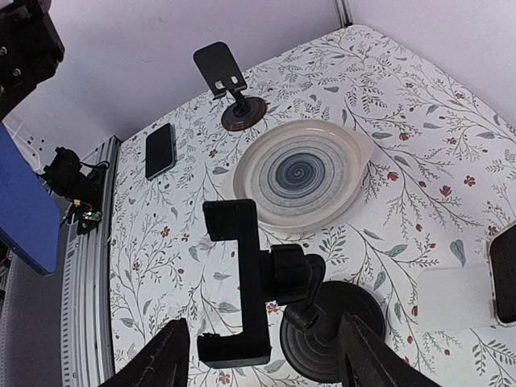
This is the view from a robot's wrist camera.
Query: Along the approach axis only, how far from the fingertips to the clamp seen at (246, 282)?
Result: Roughly 1 cm ahead of the tips.
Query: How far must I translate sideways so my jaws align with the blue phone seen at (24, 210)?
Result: Maybe 15 cm left.
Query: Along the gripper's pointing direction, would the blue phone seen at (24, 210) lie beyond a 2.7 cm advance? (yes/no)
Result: Yes
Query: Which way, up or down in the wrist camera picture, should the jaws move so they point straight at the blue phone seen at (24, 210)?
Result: Shift up, then it points at the blue phone seen at (24, 210).
